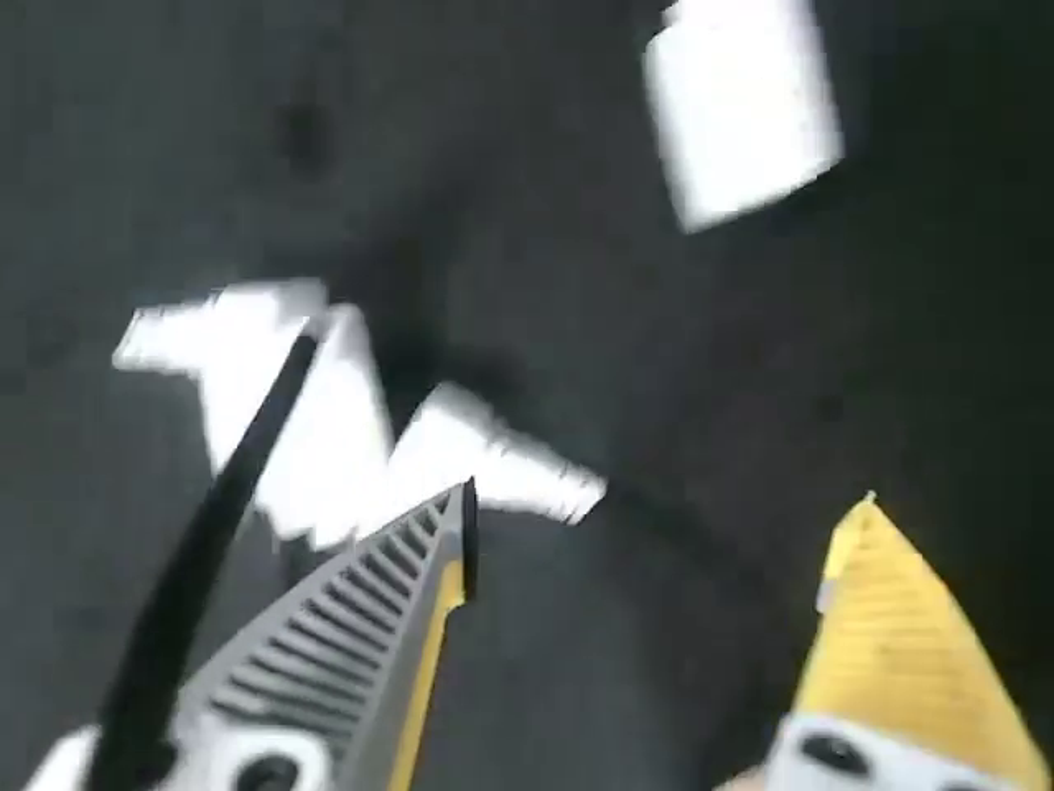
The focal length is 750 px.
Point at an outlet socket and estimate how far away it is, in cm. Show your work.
Location: (741, 114)
Endpoints: (654, 123), (831, 84)
Span in pixels = sqrt((831 - 654)**2 + (123 - 84)**2) = 181 px
Actual span ~ 4.8 cm
Distance = focal length * actual span / span in pixels = 750 * 4.8 / 181 = 19.9 cm
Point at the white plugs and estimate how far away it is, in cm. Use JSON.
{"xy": [346, 429], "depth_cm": 22.6}
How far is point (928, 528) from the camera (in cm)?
22.4
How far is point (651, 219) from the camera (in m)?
0.216
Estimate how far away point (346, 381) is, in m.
0.225
